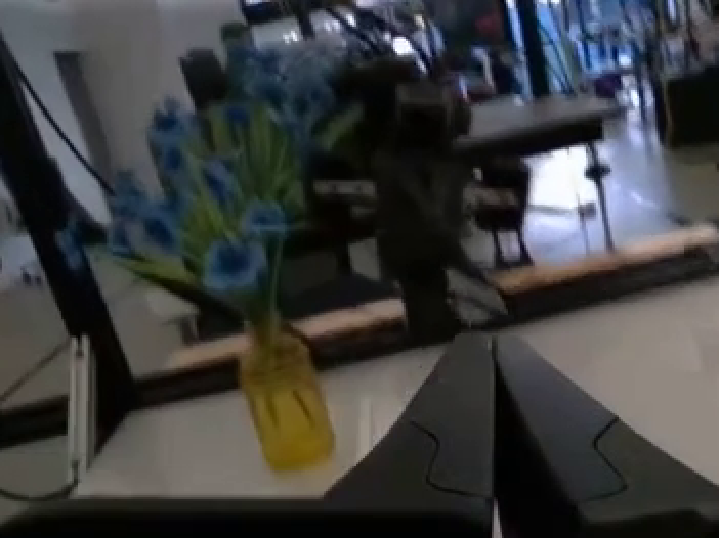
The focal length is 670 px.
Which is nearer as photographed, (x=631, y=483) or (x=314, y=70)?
(x=631, y=483)

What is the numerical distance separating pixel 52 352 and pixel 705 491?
437.4 centimetres

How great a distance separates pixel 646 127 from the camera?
509.3 cm

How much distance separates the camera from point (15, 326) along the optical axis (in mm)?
4772

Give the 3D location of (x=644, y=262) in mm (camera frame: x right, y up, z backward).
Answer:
(348, 7, -779)

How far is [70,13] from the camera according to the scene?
16.886 feet

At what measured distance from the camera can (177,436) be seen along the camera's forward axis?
69.6 centimetres

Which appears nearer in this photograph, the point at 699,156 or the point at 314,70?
the point at 314,70

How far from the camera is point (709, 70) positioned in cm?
460.2

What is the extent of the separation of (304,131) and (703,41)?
506.3cm

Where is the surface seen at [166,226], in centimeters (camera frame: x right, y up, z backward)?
(-13.9, 3.2, -50.3)

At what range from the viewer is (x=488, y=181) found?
22.22 inches

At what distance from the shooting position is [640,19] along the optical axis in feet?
15.809

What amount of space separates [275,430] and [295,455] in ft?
0.092

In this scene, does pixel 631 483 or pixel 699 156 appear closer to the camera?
pixel 631 483

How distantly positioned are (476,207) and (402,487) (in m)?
0.520

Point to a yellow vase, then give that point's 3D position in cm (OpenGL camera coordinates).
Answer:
(285,404), at (-6.0, -11.2, -56.7)

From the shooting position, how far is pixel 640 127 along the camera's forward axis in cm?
511.6
